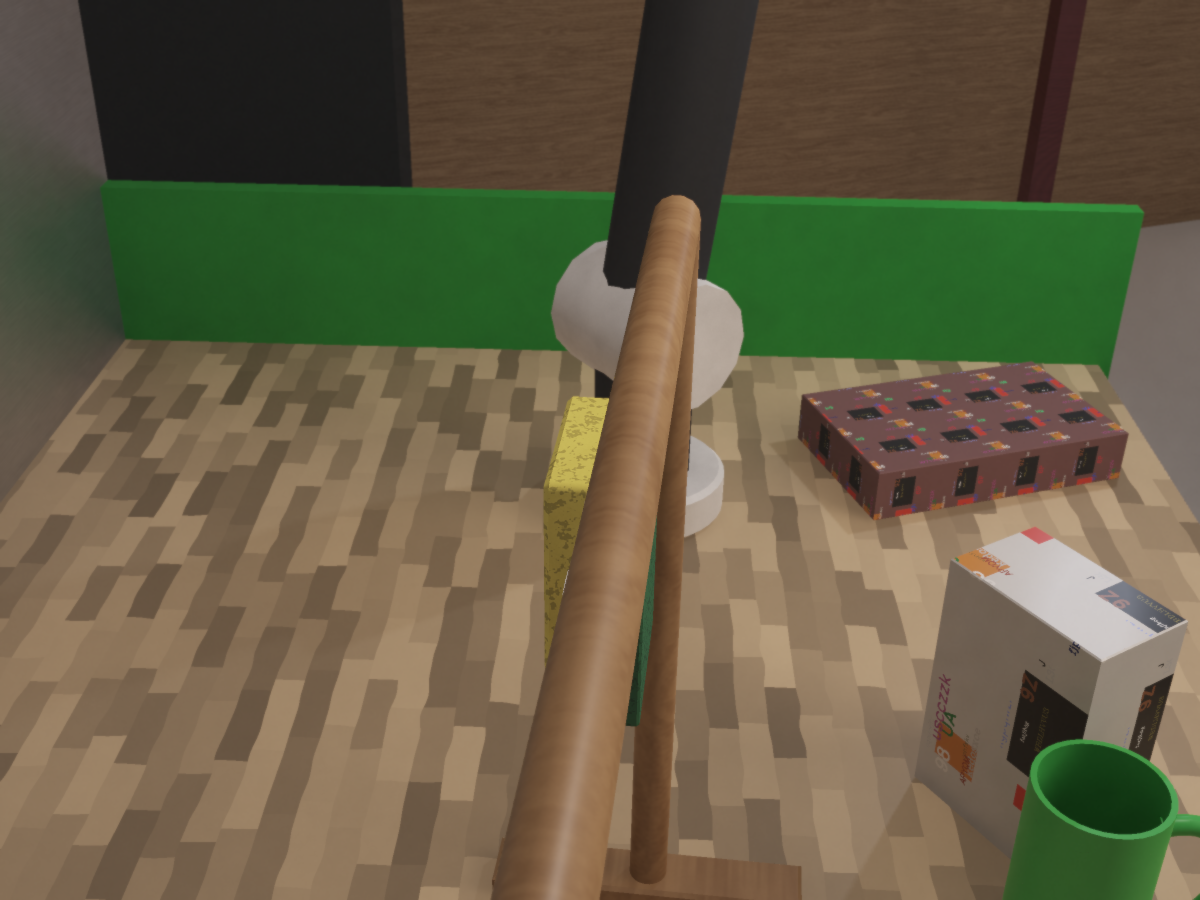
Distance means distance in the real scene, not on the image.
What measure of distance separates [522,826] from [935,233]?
1060mm

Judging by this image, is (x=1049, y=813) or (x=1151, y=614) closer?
(x=1049, y=813)

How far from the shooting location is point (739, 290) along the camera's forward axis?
49.87 inches

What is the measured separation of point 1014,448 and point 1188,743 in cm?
29.1

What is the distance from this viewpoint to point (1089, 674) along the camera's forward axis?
2.201 ft

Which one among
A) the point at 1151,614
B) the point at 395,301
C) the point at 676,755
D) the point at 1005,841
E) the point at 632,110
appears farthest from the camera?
the point at 395,301

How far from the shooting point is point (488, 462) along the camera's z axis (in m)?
1.12

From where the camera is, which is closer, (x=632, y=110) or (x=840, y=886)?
(x=840, y=886)

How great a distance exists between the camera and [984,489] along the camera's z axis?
42.24 inches

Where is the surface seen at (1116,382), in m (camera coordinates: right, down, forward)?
(1.186, -0.155, 3.206)

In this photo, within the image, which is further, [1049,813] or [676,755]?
[676,755]

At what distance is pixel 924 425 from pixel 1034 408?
0.328ft

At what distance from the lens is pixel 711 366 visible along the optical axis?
979 mm

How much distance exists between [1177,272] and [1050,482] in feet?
9.86

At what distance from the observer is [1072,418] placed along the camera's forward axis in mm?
1112

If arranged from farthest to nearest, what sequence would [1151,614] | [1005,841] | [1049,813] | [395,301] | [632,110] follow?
[395,301], [632,110], [1005,841], [1151,614], [1049,813]

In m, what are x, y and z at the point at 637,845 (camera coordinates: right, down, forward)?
(0.019, 0.202, 0.712)

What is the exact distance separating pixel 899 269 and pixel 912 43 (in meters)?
2.48

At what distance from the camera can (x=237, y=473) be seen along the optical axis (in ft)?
3.61

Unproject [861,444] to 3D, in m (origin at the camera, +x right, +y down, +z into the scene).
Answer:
(0.200, -0.004, 1.070)

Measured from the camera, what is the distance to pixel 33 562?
98.9 centimetres

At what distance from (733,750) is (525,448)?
38.6 cm

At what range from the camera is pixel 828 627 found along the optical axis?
93.6 centimetres
